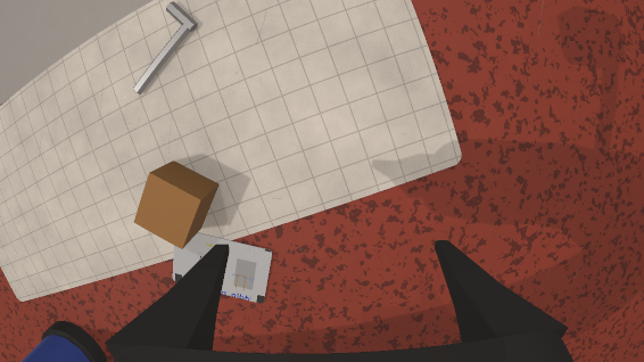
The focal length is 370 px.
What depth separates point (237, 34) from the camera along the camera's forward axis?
0.259m

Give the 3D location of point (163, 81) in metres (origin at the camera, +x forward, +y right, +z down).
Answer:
(0.269, -0.125, -0.078)

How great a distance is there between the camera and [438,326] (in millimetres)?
316

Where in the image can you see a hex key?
[170, 46]

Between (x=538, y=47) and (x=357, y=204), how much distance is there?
7.73 inches

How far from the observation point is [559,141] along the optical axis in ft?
0.885

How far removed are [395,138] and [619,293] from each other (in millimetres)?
312

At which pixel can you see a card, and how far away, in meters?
[239,270], 0.305 meters

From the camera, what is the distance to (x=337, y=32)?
0.841 ft

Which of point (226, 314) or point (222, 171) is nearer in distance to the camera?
point (222, 171)

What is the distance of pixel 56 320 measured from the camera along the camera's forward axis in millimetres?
341

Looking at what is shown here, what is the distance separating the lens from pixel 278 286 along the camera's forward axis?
31.1cm

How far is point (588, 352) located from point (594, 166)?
0.227 meters

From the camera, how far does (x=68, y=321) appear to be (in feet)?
1.114

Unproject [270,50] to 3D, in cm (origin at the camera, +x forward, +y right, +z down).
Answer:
(26.1, -3.8, -9.6)

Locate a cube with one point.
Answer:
[175, 203]

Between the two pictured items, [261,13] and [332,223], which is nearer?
[261,13]

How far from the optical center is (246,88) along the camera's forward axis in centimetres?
26.9

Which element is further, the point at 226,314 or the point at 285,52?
the point at 226,314

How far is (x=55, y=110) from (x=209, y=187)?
17.5cm
